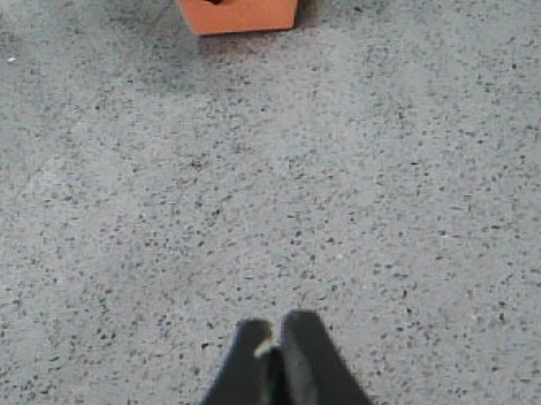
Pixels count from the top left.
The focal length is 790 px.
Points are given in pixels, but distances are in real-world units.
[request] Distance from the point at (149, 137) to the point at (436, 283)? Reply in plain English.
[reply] Best guess: 6.7in.
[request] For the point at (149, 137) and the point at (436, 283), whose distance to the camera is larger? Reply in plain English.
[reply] The point at (149, 137) is further away.
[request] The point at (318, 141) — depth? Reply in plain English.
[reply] The point at (318, 141) sits about 14.6in away.
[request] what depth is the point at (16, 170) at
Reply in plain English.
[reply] Around 16.1in.
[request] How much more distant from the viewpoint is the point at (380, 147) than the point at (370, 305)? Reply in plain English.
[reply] By about 2.2in.
